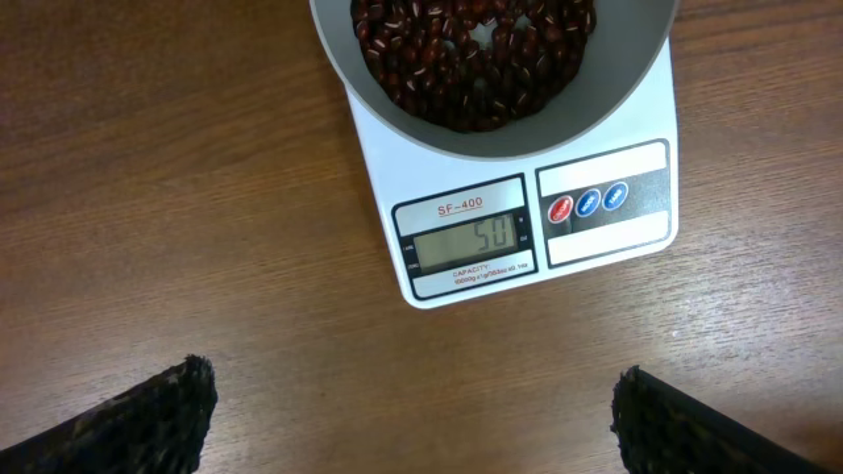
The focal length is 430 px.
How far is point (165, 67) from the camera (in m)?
0.214
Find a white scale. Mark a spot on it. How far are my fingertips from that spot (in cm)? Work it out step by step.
Where the fingertips would meet: at (418, 389), depth ≈ 9.5 cm
White scale: at (502, 224), depth ≈ 22.0 cm
Forward = object depth - fingertip depth = 22.0 - 9.5 = 12.5 cm
Right of the fingertips ≈ 4.2 cm
Down from the fingertips ≈ -4.0 cm
Total distance = √(forward² + right² + down²) = √(12.5² + 4.2² + (-4.0)²) = 13.8 cm
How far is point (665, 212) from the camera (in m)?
0.224
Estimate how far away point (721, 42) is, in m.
0.222
